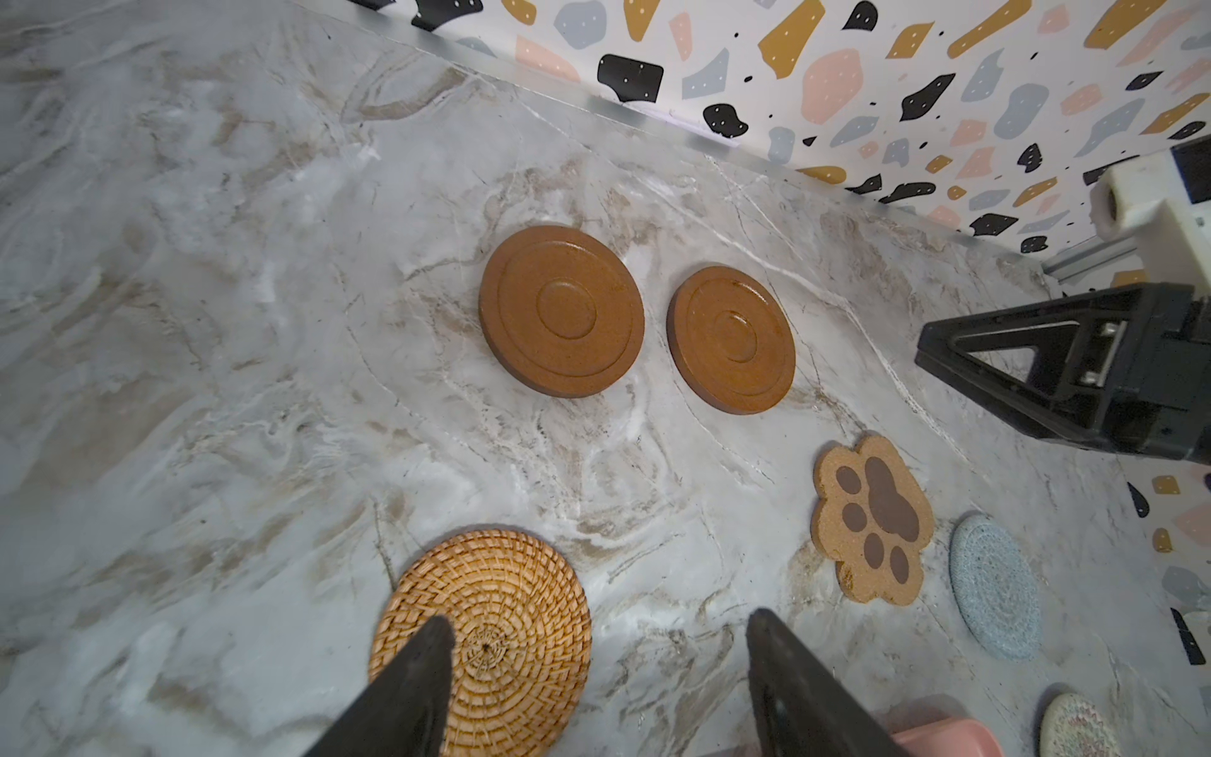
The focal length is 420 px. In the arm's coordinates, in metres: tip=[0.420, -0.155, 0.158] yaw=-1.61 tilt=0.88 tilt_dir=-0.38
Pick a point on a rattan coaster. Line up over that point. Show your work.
Rattan coaster: at (483, 638)
Going straight down, the gripper lands at: (497, 592)
Error right in the picture ~ -0.005 m
Error up in the picture ~ -0.018 m
Picture right, in the arm's axes = (cos(yaw), sin(yaw)) = (cos(-1.61), sin(-1.61)) = (-0.039, -0.999)
Picture up, in the arm's axes = (-sin(yaw), cos(yaw)) = (0.999, -0.039)
Move = error right * picture right + error up * picture up = -0.005 * (-0.039, -0.999) + (-0.018) * (0.999, -0.039) = (-0.018, 0.006) m
Target = tip + move = (0.420, -0.155) + (-0.018, 0.006) = (0.402, -0.149) m
Distance to move = sqrt((-0.018)**2 + 0.006**2) = 0.019 m
Already lined up (within 0.02 m)? 0.019 < 0.02, so yes
